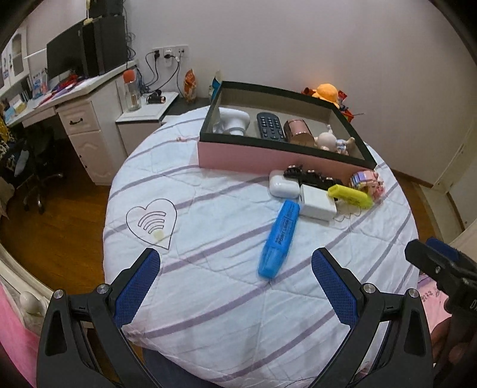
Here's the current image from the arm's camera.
**Does a 4 cm opening suffice to grasp the blue highlighter at x=274, y=253 across its width? Write 1 for yes and 0 for no.**
1

**Tell me how far into the scene the white charger at x=315, y=202 sits, measured from the camera. Report lengths in cm.**
It's about 21.7 cm away.

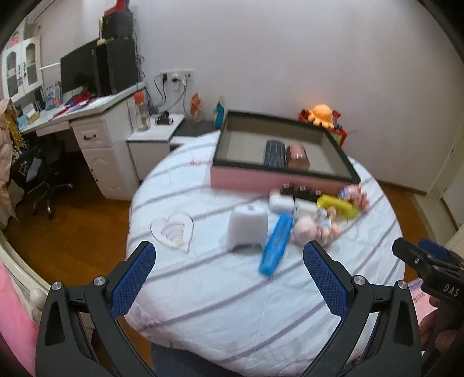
**Tell me how far into the scene the blue highlighter sits, measured from the camera. Report lengths in cm.**
It's about 22.0 cm away.

